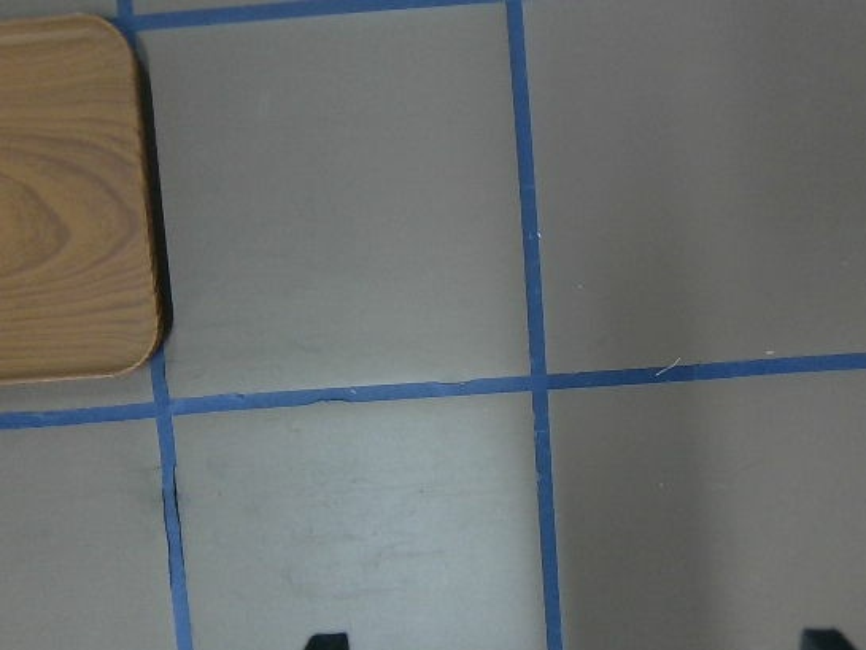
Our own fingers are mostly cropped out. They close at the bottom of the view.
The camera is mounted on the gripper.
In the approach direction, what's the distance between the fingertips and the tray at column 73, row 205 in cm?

31.6

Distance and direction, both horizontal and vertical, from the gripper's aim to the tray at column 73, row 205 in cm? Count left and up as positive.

(+28.8, +13.7)

